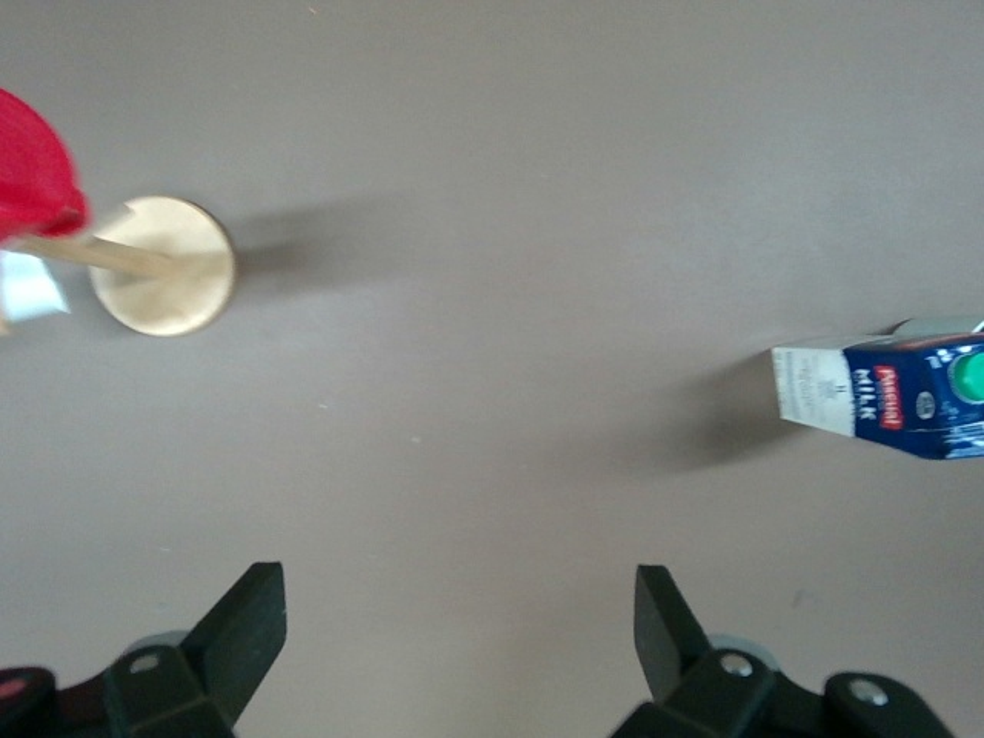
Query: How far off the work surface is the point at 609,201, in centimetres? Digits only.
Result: 0.0
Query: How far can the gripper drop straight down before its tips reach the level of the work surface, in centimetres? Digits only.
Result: 40.2
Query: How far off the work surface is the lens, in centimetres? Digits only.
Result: 56.2
